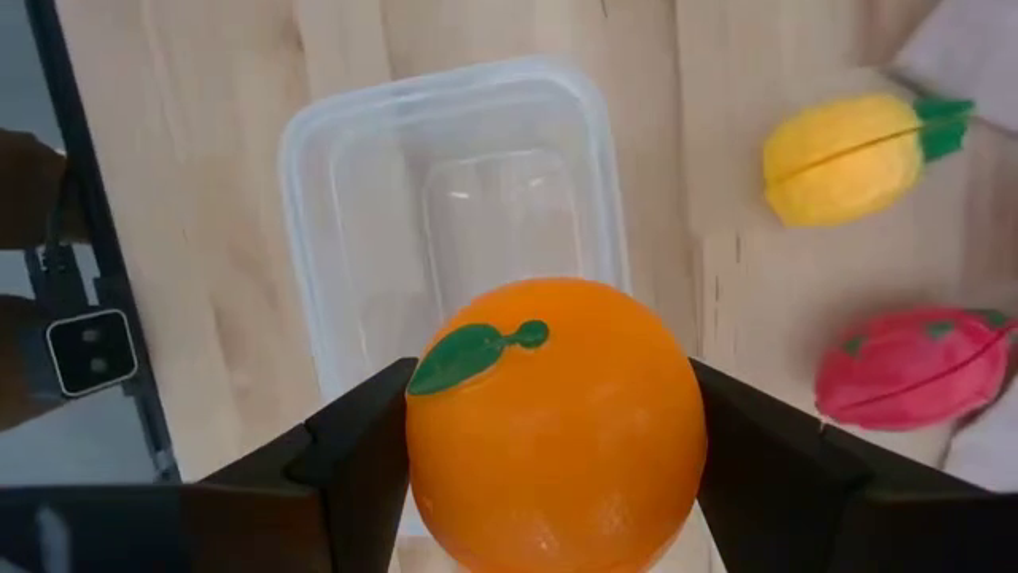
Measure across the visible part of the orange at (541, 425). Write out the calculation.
True size ~ 4.8 cm
Edge pixels: (407, 425), (703, 425)
Apparent size = 703 - 407 = 296 px
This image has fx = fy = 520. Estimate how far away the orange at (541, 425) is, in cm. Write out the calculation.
Depth = focal length * true size / apparent size = 520 * 4.8 / 296 = 8.4 cm
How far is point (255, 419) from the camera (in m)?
0.315
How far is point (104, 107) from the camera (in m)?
0.293
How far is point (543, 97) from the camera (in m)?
0.243
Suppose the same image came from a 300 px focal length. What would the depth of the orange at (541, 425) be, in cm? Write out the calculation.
Depth = focal length * true size / apparent size = 300 * 4.8 / 296 = 4.9 cm
